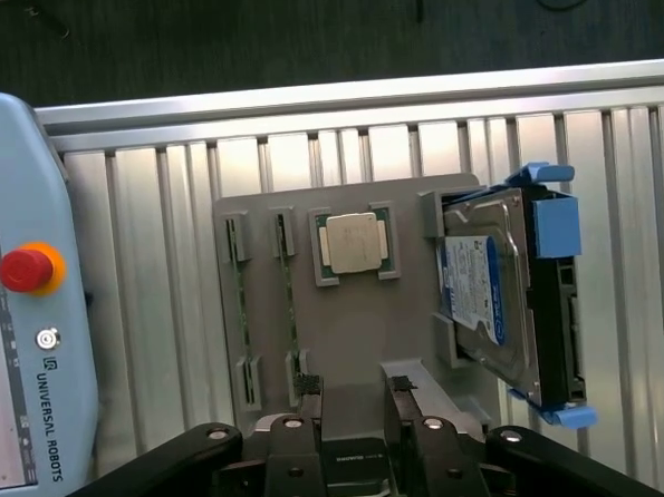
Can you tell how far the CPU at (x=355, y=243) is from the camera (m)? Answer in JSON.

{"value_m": 0.328}

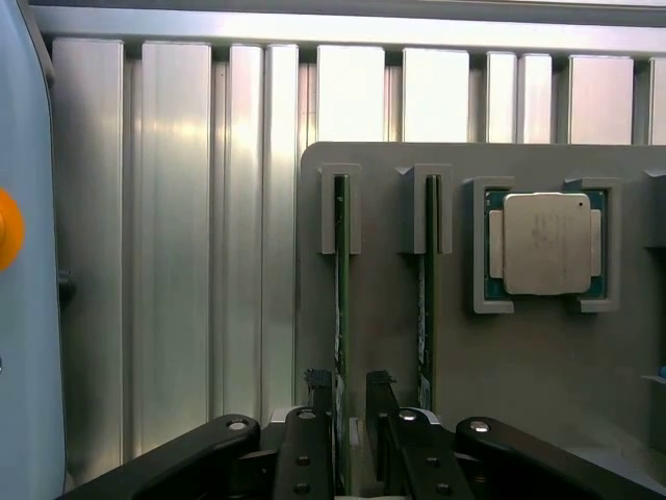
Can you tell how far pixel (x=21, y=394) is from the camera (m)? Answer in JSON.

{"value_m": 0.152}

